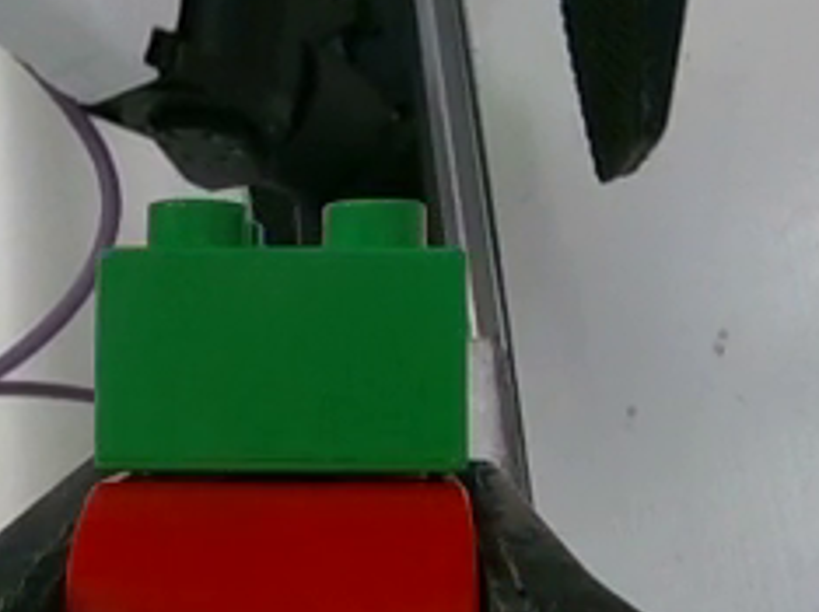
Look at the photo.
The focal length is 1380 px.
How much jaw opening does the green brick near (253,358) require? A rough figure will do.
=> Around 2 cm across.
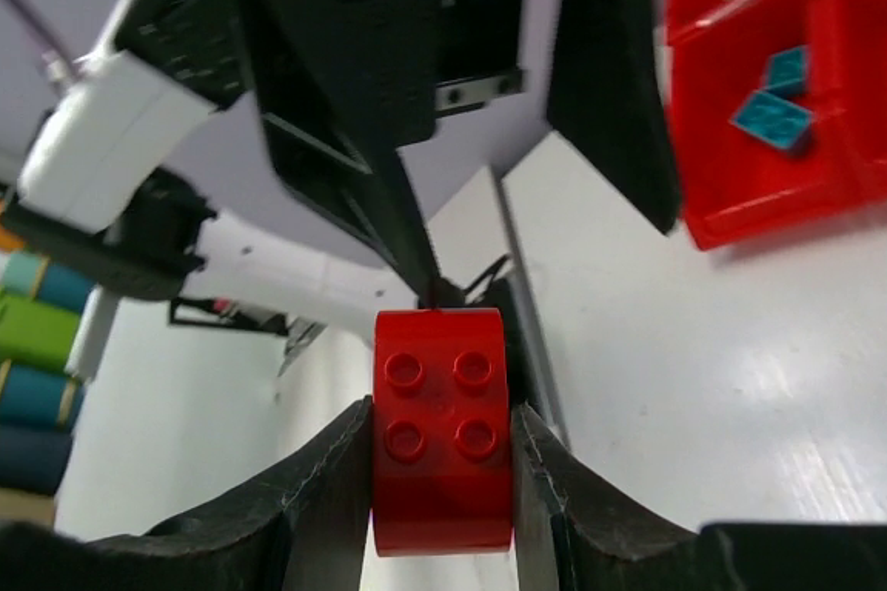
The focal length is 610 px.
How much jaw opening does the cyan lego near (770,117) require? A rough figure will do.
=> Around 4 cm across.
